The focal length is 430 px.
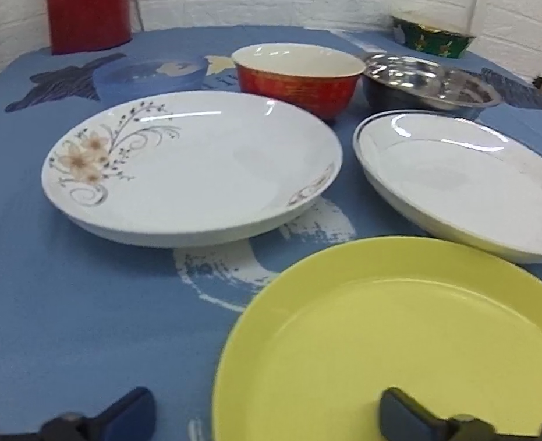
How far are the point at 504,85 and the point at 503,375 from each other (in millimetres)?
572

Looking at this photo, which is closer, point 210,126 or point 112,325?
point 112,325

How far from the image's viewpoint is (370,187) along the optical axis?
28.6 cm

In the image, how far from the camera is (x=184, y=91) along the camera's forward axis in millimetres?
336

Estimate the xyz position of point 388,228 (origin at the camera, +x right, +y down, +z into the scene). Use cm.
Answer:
(6.9, 0.3, 25.0)

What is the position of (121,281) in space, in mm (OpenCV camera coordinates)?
(-73, 28, 202)

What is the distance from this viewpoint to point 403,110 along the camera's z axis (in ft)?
1.07

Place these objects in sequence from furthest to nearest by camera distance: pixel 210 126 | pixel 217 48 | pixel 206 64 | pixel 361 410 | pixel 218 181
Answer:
pixel 217 48
pixel 206 64
pixel 210 126
pixel 218 181
pixel 361 410

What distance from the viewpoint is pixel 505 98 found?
523 millimetres

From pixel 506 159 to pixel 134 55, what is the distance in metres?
0.49

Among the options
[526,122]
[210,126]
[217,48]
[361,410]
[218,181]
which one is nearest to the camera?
[361,410]

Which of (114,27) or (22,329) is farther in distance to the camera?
(114,27)

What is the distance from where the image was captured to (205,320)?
187mm

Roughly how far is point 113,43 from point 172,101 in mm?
387

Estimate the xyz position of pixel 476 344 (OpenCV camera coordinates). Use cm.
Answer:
(9.5, 5.4, 17.8)

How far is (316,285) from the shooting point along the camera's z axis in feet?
0.63

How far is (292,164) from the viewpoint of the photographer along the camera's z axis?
0.907 ft

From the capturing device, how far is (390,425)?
4.98 inches

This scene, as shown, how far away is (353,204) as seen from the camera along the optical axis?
0.27 meters

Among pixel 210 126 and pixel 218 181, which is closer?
pixel 218 181

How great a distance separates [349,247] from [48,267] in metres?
0.15

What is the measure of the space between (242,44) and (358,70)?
1.040ft

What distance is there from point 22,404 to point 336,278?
5.86 inches
